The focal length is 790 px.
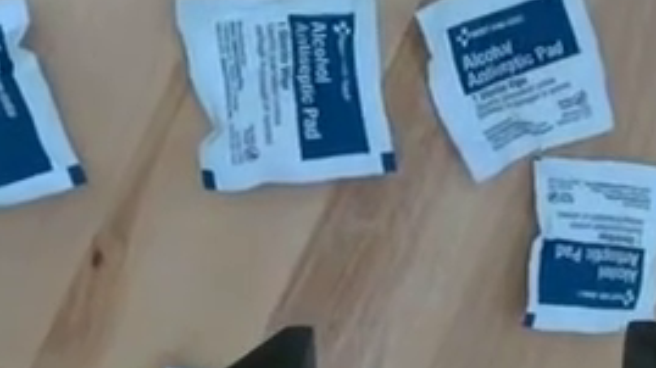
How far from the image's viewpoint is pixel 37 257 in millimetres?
184

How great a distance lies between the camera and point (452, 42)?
0.206 metres

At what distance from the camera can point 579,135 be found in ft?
0.714

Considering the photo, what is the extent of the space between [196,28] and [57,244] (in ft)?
0.194

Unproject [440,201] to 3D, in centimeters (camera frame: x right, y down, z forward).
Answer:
(3.0, 0.5, 20.9)

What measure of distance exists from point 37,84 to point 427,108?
0.094 m

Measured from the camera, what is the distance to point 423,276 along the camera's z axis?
0.209 metres

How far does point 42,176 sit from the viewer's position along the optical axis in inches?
7.08

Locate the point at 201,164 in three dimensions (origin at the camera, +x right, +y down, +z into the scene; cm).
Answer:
(-3.0, -0.4, 19.2)

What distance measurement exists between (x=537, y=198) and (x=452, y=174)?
1.03 inches

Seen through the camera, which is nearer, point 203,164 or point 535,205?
point 203,164

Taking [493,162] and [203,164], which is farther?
[493,162]

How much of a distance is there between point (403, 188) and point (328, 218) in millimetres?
22

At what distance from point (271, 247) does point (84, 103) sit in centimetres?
5.5

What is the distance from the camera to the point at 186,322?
19.4cm

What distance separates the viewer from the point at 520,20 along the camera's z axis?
211 mm

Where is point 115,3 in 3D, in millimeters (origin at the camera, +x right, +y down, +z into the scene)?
(-48, -41, 186)

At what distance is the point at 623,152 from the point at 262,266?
0.109 metres

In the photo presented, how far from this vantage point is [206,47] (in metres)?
0.189

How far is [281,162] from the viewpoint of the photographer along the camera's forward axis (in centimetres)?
19.5

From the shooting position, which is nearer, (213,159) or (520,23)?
(213,159)
